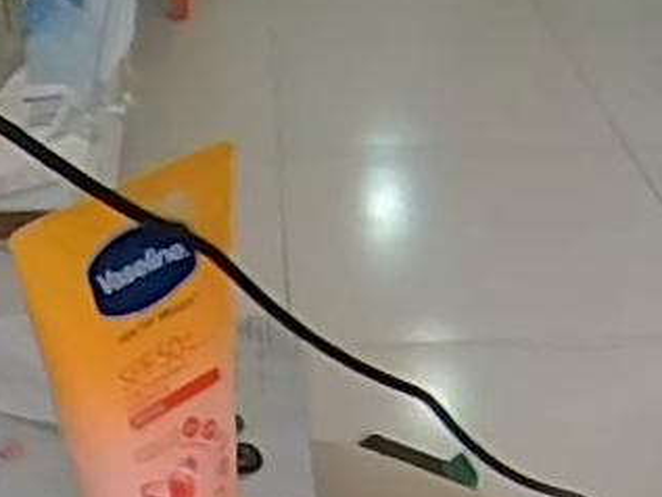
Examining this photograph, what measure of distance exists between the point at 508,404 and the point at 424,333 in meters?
0.740

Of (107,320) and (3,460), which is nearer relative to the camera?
(107,320)

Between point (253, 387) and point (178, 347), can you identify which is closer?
point (178, 347)

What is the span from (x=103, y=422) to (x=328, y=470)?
0.268 metres

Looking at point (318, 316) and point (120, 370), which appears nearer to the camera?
point (120, 370)

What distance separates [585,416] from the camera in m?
1.730

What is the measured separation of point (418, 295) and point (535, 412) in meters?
0.725

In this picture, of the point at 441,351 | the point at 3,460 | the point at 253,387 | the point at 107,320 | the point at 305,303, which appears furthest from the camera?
the point at 305,303

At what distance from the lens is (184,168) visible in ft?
1.360

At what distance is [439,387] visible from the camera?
5.595 ft

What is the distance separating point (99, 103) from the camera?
1.798 m

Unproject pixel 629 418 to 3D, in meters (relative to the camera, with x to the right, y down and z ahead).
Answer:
(0.415, 0.237, 1.727)

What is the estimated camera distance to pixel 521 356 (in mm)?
1741

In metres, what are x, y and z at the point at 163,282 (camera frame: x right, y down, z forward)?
(-0.058, 0.012, 0.420)

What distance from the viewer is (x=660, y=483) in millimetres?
1706

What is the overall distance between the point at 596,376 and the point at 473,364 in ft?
0.585

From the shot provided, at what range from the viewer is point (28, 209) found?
0.993 metres

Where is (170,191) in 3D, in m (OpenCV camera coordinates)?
(-0.055, -0.020, 0.417)

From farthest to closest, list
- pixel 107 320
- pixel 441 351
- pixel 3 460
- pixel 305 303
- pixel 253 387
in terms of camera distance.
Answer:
pixel 305 303
pixel 441 351
pixel 253 387
pixel 3 460
pixel 107 320

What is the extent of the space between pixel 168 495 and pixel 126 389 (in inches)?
1.87

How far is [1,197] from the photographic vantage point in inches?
38.36

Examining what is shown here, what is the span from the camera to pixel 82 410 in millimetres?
412

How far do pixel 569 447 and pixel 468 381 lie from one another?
16.7cm
